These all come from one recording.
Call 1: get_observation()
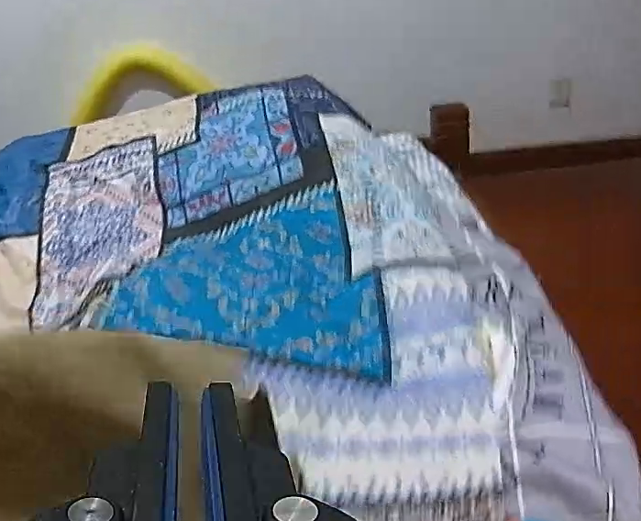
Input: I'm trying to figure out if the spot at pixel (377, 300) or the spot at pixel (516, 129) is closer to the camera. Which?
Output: spot at pixel (377, 300)
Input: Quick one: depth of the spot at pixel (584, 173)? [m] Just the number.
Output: 1.768
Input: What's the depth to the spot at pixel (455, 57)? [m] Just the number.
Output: 1.572
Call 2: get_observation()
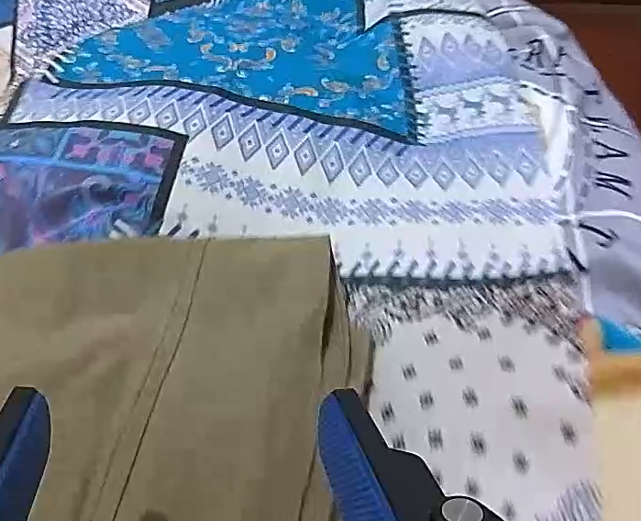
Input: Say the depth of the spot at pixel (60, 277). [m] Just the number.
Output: 0.236
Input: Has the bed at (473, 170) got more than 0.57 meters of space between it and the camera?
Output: no
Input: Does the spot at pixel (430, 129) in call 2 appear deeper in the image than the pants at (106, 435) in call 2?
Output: yes
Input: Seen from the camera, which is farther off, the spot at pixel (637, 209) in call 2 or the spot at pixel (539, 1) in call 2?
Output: spot at pixel (539, 1) in call 2
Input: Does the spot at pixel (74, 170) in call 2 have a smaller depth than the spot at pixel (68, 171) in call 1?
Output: yes
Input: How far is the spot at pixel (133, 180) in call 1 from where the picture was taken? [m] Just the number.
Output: 0.742
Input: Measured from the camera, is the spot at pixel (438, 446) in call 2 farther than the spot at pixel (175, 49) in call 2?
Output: no
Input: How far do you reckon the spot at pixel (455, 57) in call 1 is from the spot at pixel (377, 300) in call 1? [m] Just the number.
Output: 1.271
